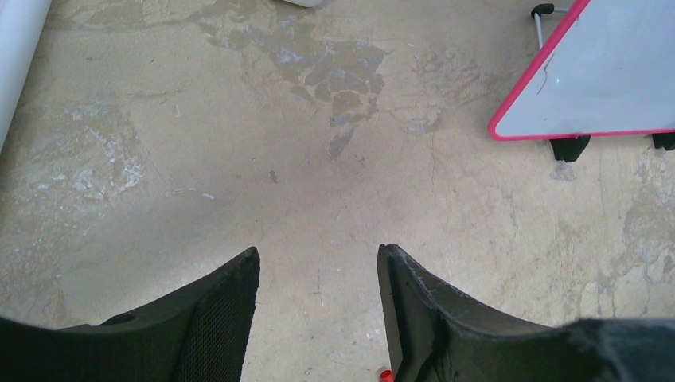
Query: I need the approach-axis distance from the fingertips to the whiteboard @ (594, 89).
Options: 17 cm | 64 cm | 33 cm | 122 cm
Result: 17 cm
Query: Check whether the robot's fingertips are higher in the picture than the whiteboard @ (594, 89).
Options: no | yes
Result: no
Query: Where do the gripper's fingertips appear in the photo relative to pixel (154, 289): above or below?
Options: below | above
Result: above
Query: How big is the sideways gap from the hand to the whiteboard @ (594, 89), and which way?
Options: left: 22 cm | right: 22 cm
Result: right: 22 cm
